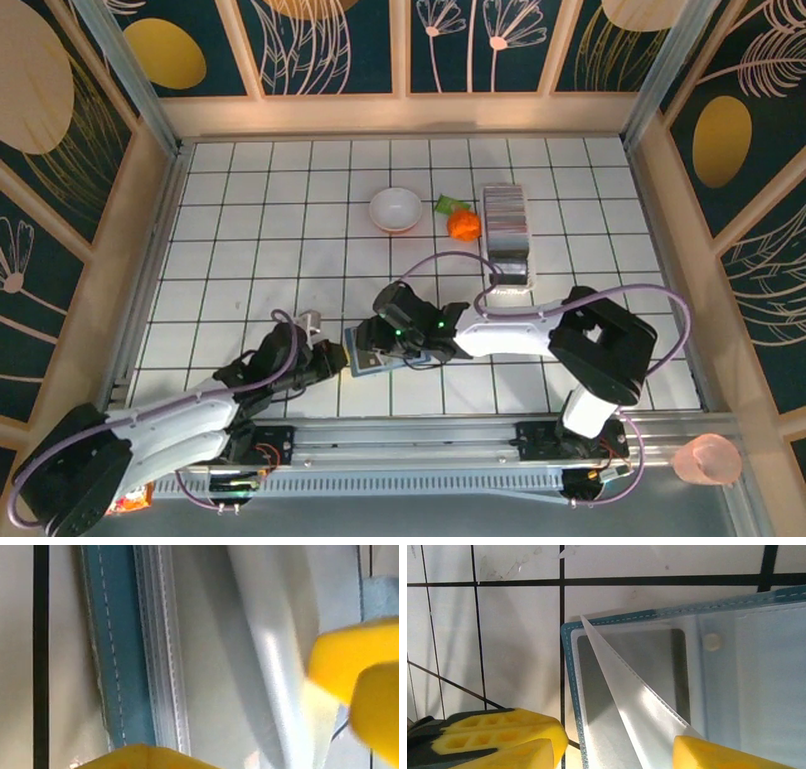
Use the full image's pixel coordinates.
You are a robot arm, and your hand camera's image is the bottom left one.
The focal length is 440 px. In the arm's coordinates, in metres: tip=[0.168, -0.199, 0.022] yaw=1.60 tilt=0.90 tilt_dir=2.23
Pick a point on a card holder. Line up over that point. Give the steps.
Card holder: pixel (113, 618)
Going straight down, the gripper lands at: (100, 753)
Error right in the picture ≈ -0.001 m
Error up in the picture ≈ 0.032 m
Picture right, in the arm's axes = (cos(yaw), sin(yaw)) = (cos(1.60), sin(1.60)) = (-0.029, 1.000)
Picture up, in the arm's axes = (-sin(yaw), cos(yaw)) = (-1.000, -0.029)
Move = error right × picture right + error up × picture up = -0.001 × (-0.029, 1.000) + 0.032 × (-1.000, -0.029) = (-0.032, -0.002) m
Goal = tip + move = (0.168, -0.199) + (-0.032, -0.002) = (0.136, -0.201) m
Distance to move = √((-0.032)² + (-0.002)²) = 0.032 m
Lined up before the move (within 0.02 m)? 0.032 ≥ 0.02, so no
